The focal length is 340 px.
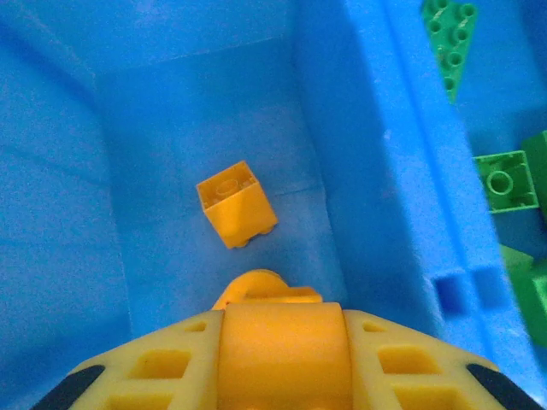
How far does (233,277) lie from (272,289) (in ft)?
0.137

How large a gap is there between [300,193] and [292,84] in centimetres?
7.0

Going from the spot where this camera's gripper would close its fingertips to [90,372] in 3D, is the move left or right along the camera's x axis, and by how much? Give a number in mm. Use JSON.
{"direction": "left", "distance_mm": 36}

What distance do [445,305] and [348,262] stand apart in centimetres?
8.7

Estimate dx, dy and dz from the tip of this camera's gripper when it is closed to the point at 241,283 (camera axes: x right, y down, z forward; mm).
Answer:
(-19, 3, 71)

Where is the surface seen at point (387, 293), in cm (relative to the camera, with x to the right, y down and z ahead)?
(3.9, 3.1, 11.8)

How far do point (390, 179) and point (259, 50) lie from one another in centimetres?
15.5

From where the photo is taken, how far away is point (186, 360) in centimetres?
6.6

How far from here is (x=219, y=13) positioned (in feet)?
0.596

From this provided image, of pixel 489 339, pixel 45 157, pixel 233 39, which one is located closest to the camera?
pixel 489 339

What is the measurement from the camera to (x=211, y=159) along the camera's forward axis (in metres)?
0.205

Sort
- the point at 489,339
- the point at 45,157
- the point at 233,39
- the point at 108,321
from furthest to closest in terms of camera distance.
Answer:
the point at 233,39
the point at 108,321
the point at 45,157
the point at 489,339

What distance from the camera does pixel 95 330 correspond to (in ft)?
0.516

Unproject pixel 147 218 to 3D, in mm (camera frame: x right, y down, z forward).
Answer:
(-78, 8, 200)

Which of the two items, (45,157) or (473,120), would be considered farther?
(473,120)

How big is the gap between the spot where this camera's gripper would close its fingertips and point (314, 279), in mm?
103

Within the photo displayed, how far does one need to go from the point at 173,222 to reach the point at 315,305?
0.436 ft

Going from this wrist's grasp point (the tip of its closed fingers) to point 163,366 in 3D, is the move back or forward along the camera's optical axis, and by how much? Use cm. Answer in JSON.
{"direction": "back", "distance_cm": 2.3}

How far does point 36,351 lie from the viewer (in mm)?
120

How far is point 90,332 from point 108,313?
0.064 feet

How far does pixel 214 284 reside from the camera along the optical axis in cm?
19.4

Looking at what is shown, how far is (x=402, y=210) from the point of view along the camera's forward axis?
91 mm

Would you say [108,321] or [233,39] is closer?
[108,321]

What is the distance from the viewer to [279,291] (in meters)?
0.157

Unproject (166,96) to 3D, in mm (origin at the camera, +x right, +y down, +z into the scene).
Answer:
(-70, -69, 211)

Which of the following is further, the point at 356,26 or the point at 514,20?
the point at 514,20

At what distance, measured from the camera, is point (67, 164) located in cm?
16.5
